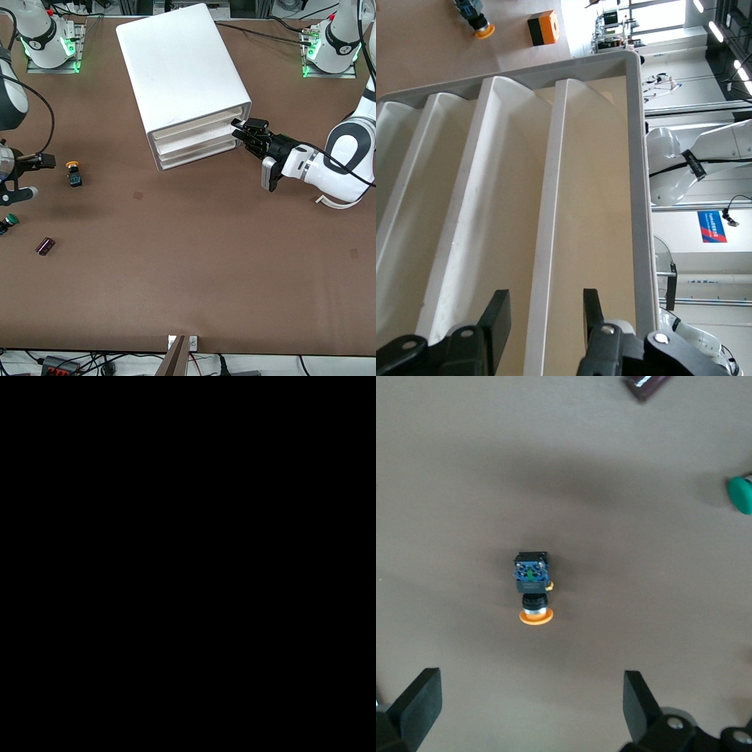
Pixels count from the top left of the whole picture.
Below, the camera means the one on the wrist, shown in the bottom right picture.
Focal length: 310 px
(1) Tell me which of the spot at pixel 550,727 and the yellow button at 531,587 is more distant from the lens. Answer in a sentence.
Solution: The spot at pixel 550,727 is deeper.
(2) Of the two, the spot at pixel 439,710 and the spot at pixel 575,442, which one is farther back? Answer in a sentence.
Solution: The spot at pixel 575,442 is further.
(3) Determine whether the spot at pixel 409,667 is positioned at a distance of less than 240 mm from the camera.
Solution: nope
(4) Let me know whether the spot at pixel 581,581 is farther from the camera than 190 mm.
Solution: yep
(5) Looking at this photo, what's the depth of the spot at pixel 696,529? In millimeters, please. Tell me briefly.
Solution: Roughly 329 mm.
(6) What's the camera's distance to the spot at pixel 383,524? In millimeters, please. Answer in a sentence.
Solution: The depth is 350 mm.
(7) How far apart are the yellow button at 531,587 and the spot at pixel 439,710 in real space, point to point? In millimeters, please. Answer in a sentence.
Solution: My estimate is 196 mm.
